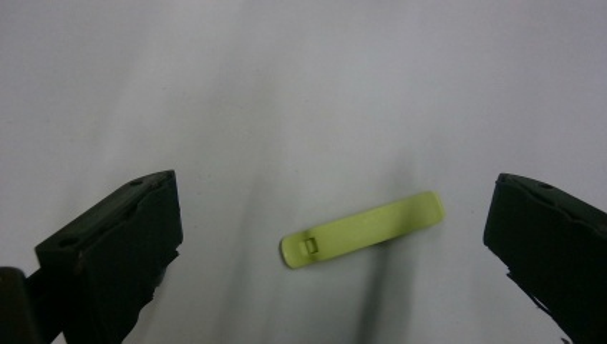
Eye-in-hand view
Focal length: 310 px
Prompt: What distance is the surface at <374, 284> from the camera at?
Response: The depth of the surface at <374, 284> is 13 cm.

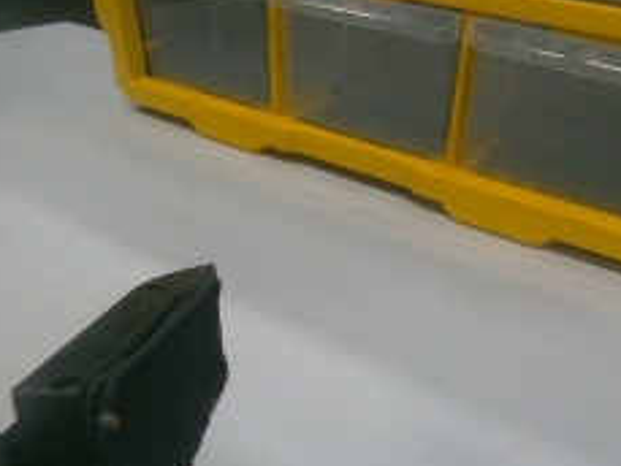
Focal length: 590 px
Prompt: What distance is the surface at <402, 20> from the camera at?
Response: The depth of the surface at <402, 20> is 29 cm.

